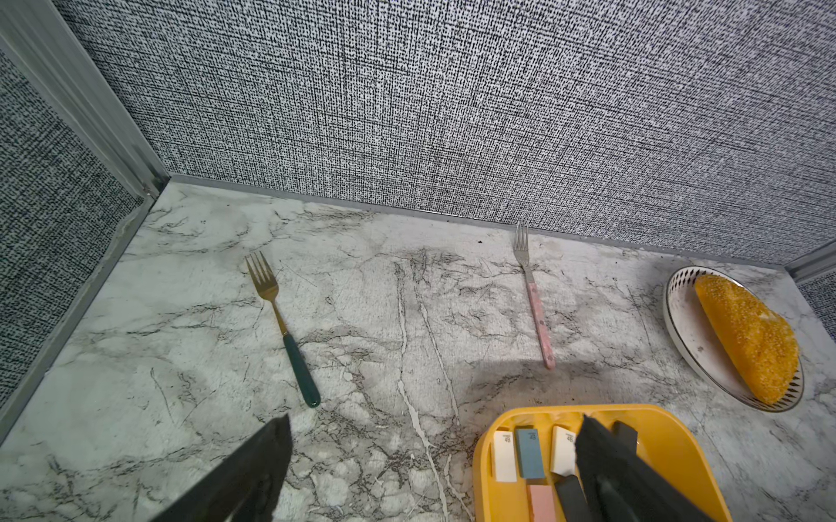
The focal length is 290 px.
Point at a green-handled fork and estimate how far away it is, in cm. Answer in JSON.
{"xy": [262, 276], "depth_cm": 36.3}
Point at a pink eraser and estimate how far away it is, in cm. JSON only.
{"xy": [541, 501], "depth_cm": 29.4}
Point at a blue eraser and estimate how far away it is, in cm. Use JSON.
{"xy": [529, 457], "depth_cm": 30.6}
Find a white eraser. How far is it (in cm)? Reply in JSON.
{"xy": [561, 436], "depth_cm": 8.2}
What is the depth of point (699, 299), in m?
0.43
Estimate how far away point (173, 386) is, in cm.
29.4
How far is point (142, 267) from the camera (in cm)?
34.4
